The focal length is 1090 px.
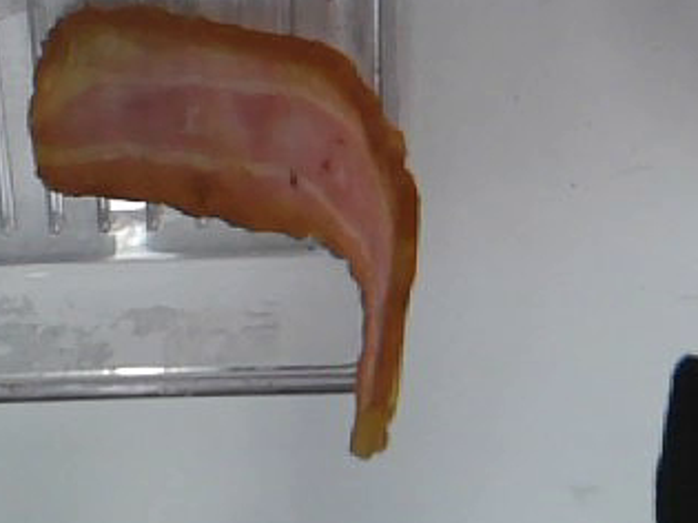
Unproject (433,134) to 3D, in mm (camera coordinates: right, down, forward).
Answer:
(18, -28, 241)

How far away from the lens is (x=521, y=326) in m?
0.258

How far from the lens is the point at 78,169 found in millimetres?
232

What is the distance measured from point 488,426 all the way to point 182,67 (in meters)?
0.112

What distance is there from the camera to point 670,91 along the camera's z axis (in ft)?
0.787

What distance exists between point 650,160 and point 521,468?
0.261 feet

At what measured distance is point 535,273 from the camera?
25.4 cm

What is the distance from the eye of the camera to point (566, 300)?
0.257m

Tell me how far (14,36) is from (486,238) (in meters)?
0.113

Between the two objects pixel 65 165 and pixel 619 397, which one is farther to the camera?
pixel 619 397

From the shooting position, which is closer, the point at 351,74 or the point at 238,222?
the point at 351,74

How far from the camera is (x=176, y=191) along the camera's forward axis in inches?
9.25

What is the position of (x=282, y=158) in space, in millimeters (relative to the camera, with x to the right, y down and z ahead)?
(-14, -21, 226)

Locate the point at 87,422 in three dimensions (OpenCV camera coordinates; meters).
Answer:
(-0.062, 0.038, 0.260)

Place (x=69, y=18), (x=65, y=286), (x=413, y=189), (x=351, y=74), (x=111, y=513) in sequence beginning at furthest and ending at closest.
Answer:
(x=111, y=513) → (x=65, y=286) → (x=69, y=18) → (x=351, y=74) → (x=413, y=189)

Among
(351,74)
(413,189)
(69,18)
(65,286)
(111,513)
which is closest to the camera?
(413,189)

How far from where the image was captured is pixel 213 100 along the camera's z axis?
0.225m

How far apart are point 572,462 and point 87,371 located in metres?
0.123

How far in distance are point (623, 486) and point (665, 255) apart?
5.8 centimetres

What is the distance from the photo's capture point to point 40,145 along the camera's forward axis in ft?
0.754

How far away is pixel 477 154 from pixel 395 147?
2.96 inches

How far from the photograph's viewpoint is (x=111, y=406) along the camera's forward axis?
0.259 m

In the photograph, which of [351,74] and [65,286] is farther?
[65,286]
